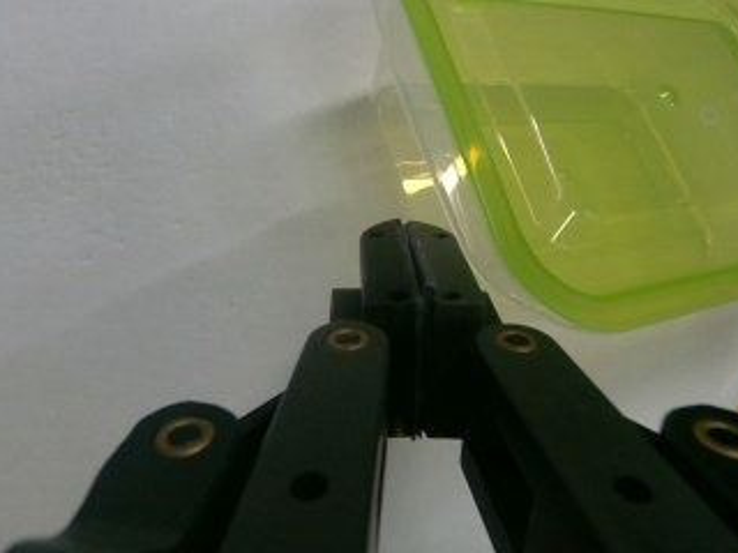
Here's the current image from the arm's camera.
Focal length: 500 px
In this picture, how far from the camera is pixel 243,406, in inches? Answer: Maybe 4.3 inches.
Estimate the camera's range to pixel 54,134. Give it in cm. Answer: Around 11.7 centimeters.
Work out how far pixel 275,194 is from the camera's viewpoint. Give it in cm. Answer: Estimated at 13.2 centimeters.
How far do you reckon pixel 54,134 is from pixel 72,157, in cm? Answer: Estimated: 0.7 centimeters.
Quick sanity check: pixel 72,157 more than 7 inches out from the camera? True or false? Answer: False
